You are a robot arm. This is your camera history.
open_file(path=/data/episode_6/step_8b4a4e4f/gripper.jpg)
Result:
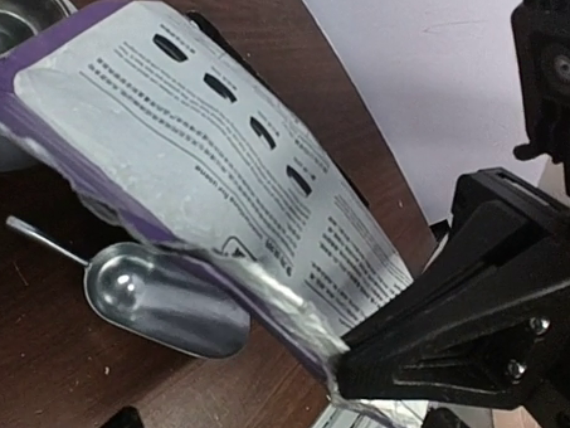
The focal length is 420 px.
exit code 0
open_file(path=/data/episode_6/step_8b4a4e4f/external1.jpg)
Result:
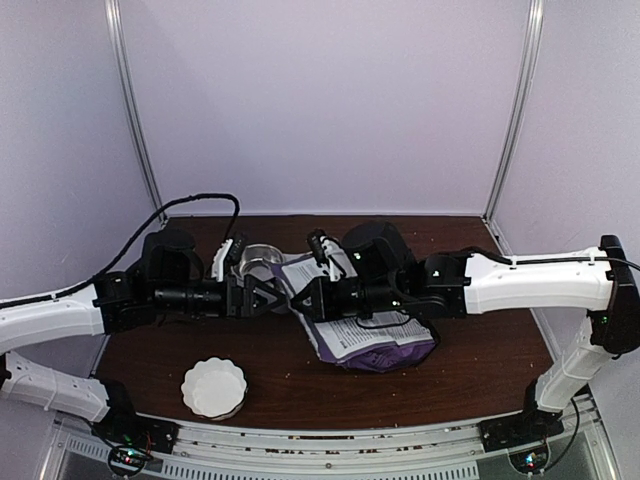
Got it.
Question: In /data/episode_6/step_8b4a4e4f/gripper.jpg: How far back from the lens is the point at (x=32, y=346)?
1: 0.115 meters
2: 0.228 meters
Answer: 2

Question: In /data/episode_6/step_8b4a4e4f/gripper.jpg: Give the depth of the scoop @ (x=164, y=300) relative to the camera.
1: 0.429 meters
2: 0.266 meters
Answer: 2

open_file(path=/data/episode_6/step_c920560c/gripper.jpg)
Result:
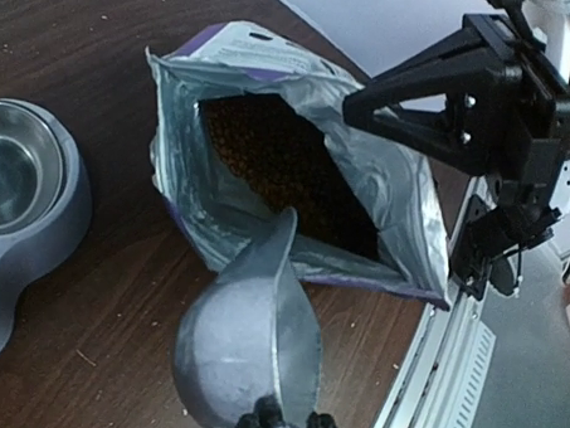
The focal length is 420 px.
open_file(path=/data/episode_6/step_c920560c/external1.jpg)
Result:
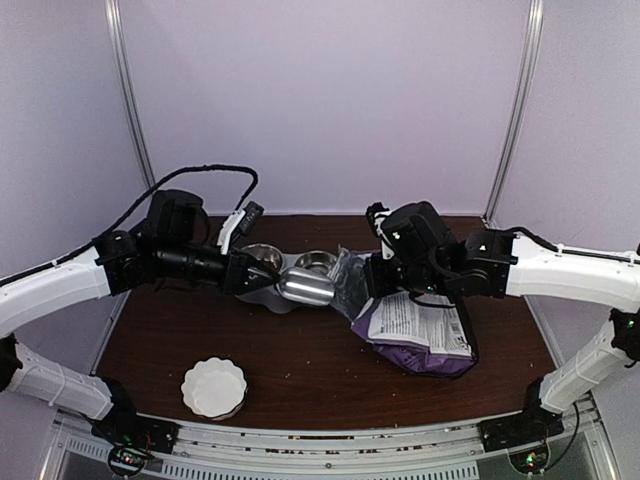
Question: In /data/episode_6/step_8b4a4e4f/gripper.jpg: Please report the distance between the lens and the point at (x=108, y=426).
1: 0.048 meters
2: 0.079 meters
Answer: 2

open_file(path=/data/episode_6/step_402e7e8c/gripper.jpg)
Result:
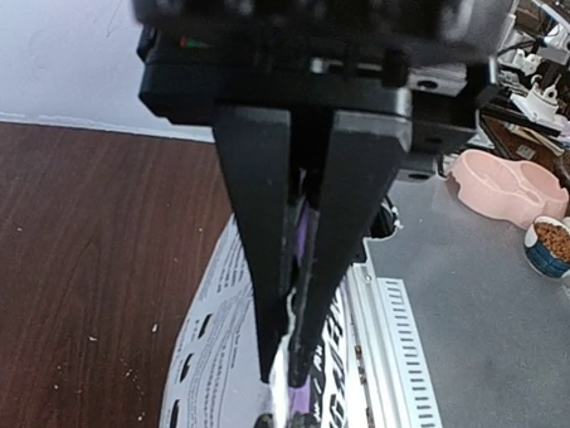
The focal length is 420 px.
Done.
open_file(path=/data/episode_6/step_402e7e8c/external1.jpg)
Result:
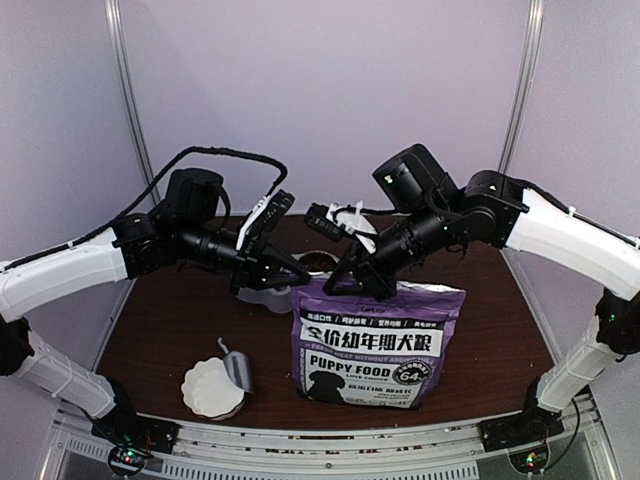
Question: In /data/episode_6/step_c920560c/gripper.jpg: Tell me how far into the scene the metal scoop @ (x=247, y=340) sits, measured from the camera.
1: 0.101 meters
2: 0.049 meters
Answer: 1

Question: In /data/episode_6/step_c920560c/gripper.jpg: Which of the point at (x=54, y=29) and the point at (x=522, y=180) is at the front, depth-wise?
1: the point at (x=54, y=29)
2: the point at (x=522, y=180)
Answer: 2

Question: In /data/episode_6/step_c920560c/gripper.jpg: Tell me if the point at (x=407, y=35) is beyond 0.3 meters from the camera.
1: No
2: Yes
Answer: 2

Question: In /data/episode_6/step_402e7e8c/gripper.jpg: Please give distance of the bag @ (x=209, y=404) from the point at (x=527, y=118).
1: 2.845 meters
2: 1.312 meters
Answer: 2

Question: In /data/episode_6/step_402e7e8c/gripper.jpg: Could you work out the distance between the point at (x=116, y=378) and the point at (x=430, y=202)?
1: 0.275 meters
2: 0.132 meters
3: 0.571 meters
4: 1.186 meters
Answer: 3

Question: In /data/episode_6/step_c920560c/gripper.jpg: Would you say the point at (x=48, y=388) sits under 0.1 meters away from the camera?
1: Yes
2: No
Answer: 2

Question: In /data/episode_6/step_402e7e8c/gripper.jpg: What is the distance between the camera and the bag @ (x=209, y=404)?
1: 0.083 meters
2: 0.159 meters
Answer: 2

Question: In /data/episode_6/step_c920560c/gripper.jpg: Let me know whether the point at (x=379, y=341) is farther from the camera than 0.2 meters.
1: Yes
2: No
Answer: 1

